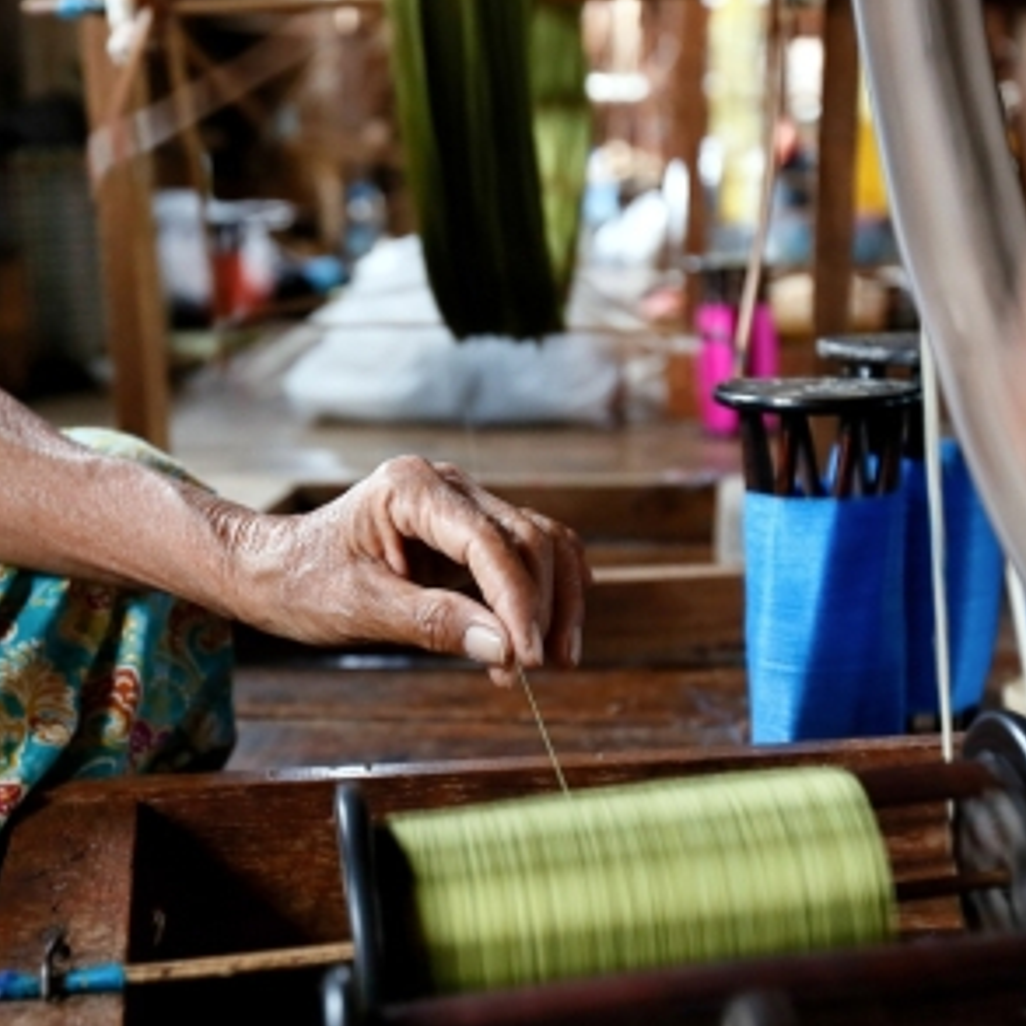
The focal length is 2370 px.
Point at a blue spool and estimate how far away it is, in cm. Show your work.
Pixel: (824, 558)
Opposite edges: (821, 379), (824, 737)
Apparent size = sqrt((824 - 821)^2 + (737 - 379)^2) = 358 px
True size: about 20.6 cm
Depth = focal length * true size / apparent size = 2370 * 20.6 / 358 = 136.4 cm
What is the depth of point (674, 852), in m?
0.94
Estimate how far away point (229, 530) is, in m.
1.17
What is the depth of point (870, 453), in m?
1.36
